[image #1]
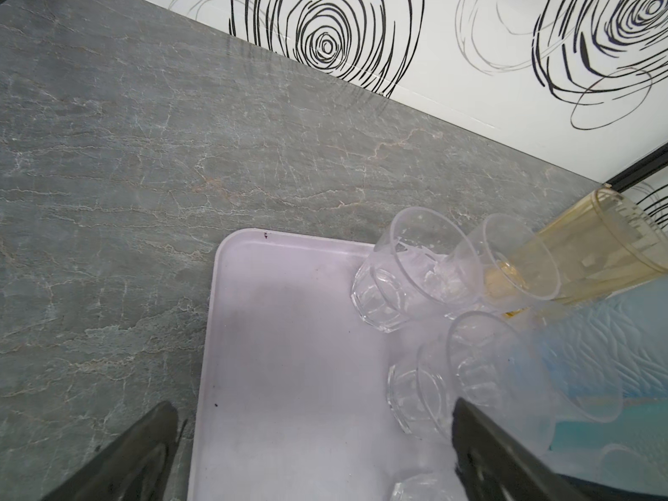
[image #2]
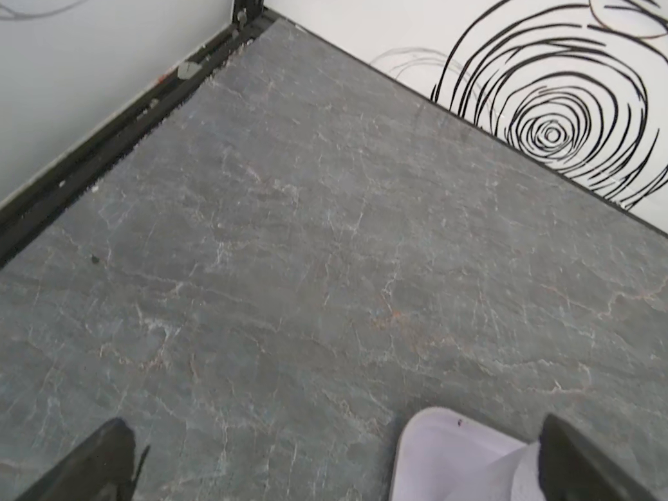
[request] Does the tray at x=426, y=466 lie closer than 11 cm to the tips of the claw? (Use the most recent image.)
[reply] no
